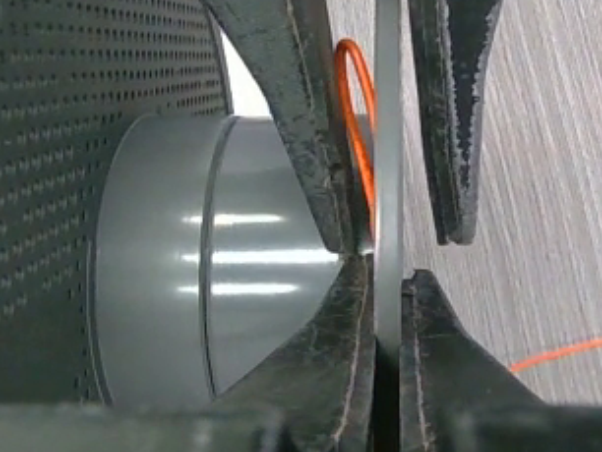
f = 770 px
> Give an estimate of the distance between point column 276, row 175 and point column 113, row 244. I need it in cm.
About 3.8 centimetres apart.
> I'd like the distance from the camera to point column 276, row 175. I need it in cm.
Point column 276, row 175 sits about 17.4 centimetres away.
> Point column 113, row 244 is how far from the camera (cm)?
Approximately 17.1 centimetres.
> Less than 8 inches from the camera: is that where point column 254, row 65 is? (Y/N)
Y
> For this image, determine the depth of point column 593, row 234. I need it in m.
0.398 metres.
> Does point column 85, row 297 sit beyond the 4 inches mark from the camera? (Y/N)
Y
